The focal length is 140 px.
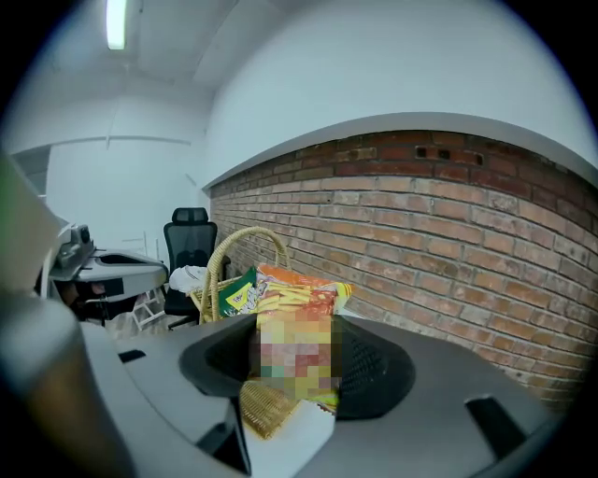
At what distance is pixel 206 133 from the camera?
5.216ft

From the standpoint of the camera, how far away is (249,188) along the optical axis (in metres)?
1.02

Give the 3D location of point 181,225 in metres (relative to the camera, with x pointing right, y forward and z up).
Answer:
(-1.092, 1.132, 0.214)

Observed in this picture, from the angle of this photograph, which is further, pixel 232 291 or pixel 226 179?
pixel 226 179

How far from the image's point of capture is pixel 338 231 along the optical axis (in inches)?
22.15

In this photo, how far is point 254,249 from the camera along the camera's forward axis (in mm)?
1036

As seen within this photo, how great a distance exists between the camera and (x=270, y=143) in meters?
0.59

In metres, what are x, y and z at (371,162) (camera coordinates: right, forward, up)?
(0.275, 0.436, 0.310)

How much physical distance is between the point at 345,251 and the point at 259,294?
1.675ft

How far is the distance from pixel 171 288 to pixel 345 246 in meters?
1.42

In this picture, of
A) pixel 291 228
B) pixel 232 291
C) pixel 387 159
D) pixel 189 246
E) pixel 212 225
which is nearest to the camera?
pixel 232 291

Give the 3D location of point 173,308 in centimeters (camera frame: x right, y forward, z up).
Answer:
(-90.5, 80.3, -44.9)

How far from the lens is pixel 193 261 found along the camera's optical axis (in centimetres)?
118.5

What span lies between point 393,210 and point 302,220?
409 mm

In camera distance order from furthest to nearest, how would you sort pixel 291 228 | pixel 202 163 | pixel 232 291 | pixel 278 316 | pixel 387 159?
pixel 202 163 > pixel 291 228 > pixel 387 159 > pixel 232 291 > pixel 278 316

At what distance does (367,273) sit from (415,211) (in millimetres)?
271

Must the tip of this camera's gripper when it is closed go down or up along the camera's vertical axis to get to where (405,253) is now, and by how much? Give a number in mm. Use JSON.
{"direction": "up", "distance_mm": 34}

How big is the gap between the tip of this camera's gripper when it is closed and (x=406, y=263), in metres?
0.47

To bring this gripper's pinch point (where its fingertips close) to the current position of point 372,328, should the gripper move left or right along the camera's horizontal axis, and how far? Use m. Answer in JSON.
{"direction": "right", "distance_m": 0.048}

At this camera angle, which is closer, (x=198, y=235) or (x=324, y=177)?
(x=324, y=177)

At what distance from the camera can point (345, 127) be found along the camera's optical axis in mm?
373

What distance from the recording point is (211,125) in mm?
1375

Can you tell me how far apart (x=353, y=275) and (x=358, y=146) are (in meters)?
0.51

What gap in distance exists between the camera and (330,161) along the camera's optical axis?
1.796 ft

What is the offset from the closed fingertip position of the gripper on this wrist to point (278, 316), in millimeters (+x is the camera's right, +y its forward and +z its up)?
(-3, -27, 12)

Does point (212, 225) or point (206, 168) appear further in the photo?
point (206, 168)

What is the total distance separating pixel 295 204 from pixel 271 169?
1.087 feet
